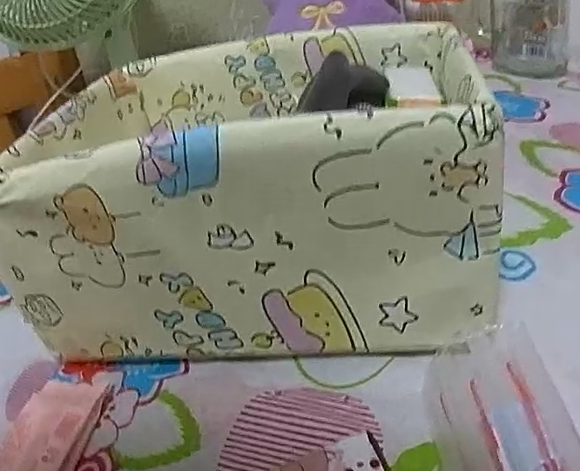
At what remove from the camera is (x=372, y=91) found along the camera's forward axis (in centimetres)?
22.0

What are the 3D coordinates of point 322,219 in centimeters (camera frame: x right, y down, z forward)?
(1.0, -0.5, 16.9)

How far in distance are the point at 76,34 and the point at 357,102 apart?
0.413m

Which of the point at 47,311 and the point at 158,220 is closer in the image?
the point at 158,220

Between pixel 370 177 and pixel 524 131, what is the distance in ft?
0.880

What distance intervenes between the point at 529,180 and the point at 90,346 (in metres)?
0.260

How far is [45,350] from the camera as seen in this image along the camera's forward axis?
0.821 feet

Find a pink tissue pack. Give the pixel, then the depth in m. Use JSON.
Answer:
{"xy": [34, 455], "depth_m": 0.179}

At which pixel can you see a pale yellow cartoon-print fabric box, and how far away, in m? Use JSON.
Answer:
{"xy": [256, 220], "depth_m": 0.172}

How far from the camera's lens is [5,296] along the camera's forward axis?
0.311 metres

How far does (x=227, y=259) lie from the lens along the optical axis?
18.2cm

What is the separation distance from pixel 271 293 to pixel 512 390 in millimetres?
88

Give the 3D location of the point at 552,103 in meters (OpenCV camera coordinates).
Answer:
(0.221, -0.127, 0.421)

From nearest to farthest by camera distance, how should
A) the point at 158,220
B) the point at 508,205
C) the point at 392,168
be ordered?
the point at 392,168, the point at 158,220, the point at 508,205

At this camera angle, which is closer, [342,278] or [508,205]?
[342,278]

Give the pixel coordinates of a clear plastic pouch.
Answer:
[526,438]

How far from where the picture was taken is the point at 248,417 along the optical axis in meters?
0.188

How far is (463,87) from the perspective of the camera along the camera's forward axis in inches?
6.97

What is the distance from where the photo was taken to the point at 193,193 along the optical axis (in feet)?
0.556

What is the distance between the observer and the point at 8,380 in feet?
0.780
